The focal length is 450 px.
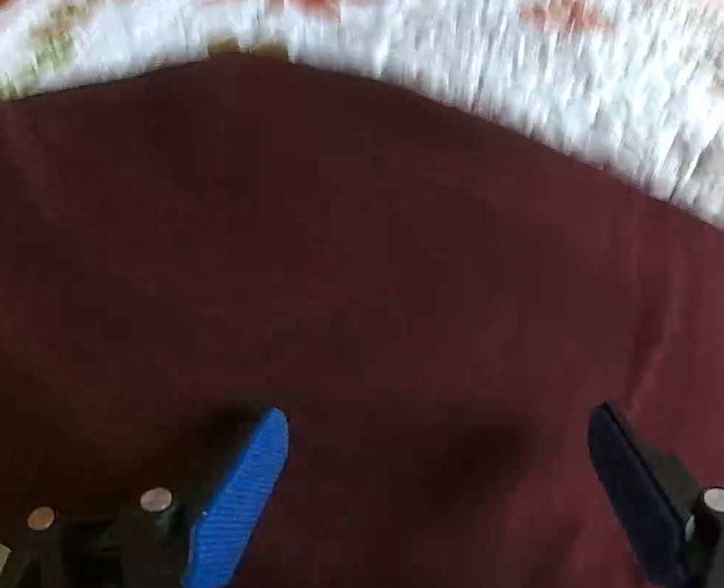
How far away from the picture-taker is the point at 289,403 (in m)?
0.13

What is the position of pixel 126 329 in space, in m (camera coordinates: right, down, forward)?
(-0.081, 0.012, 0.138)

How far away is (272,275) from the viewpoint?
0.482 feet

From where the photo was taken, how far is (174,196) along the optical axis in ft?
0.52

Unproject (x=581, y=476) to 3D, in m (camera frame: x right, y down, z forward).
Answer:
(0.067, 0.058, 0.120)

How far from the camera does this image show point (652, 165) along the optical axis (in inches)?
7.46

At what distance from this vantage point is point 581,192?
165 mm

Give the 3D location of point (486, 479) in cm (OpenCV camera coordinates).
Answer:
(3.5, 5.5, 12.0)

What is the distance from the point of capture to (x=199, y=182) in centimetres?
15.9

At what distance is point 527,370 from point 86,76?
29.8 cm

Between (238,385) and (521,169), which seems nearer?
(238,385)

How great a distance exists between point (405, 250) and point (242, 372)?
67mm

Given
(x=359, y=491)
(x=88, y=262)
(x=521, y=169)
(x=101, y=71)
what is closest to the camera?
(x=359, y=491)

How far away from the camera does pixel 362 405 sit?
130 mm

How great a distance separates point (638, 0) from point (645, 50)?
122 millimetres

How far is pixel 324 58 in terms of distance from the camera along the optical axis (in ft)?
0.72

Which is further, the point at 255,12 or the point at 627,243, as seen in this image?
the point at 255,12

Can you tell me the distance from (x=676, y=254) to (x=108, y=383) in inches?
8.80

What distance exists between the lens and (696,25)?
29.5cm

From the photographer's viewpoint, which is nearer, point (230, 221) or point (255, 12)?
point (230, 221)

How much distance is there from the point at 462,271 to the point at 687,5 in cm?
48.3

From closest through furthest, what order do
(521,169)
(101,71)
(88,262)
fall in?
(88,262)
(521,169)
(101,71)

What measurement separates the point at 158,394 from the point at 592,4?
391 millimetres
